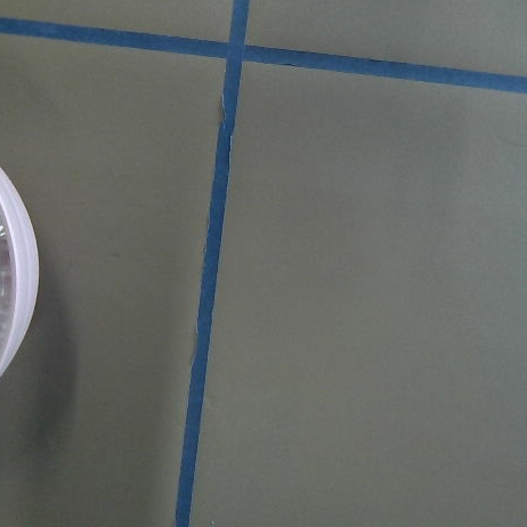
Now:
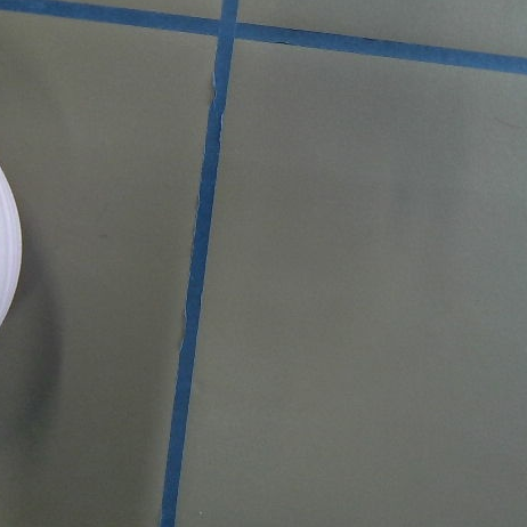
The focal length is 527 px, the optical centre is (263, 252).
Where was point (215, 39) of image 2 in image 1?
[223, 61]
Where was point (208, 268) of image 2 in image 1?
[218, 285]
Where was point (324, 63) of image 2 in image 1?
[331, 84]
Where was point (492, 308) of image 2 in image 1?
[496, 322]
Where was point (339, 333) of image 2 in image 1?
[347, 347]
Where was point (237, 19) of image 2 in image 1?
[246, 42]
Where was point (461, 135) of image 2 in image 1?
[465, 153]
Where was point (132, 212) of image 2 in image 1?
[144, 231]
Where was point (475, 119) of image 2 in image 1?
[478, 137]
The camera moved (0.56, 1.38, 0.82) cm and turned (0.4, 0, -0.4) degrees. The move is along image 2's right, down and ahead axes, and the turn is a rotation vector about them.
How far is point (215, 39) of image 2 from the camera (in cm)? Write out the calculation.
In image 1: (223, 61)
Lens distortion: small
Corrected for the turn = (223, 61) rotated by (-0.4, 0, 0.4) degrees = (224, 65)
Parallax in y = 65 − 39 = 26 px
Pixels from centre = 65 − 252 = -187 px
Depth = (focal length × move down − pixels from centre × move ahead) / parallax = (527 × 1.38 − (-187) × 0.82) / 26 = (727.26 − (-153.34)) / 26 = 880.6 / 26 = 33.9 cm
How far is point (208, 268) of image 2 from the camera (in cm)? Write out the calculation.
In image 1: (218, 285)
Lens distortion: small
Corrected for the turn = (218, 285) rotated by (-0.4, 0, 0.4) degrees = (218, 288)
Parallax in y = 288 − 268 = 20 px
Pixels from centre = 288 − 252 = 36 px
Depth = (focal length × move down − pixels from centre × move ahead) / parallax = (527 × 1.38 − 36 × 0.82) / 20 = (727.26 − 29.52) / 20 = 697.74 / 20 = 34.9 cm
